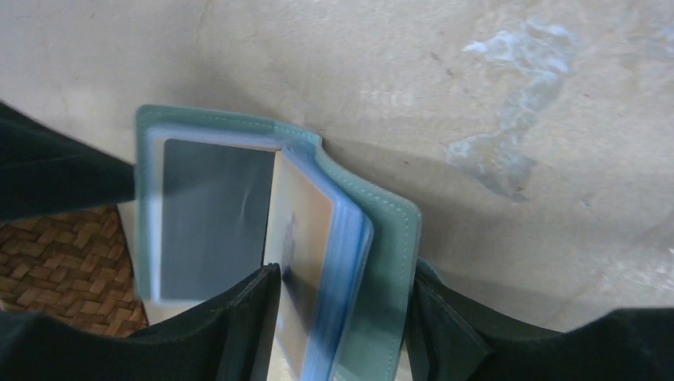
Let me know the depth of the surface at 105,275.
25.5 centimetres
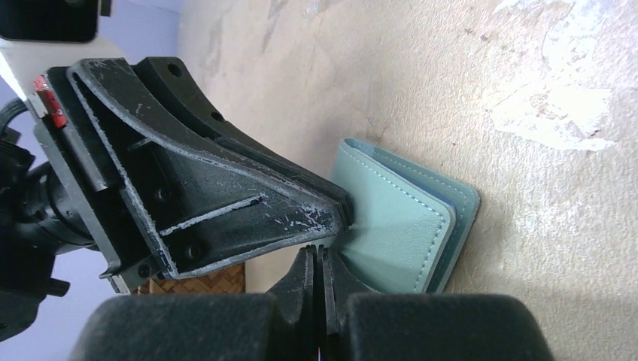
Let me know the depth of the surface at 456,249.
10.9 centimetres
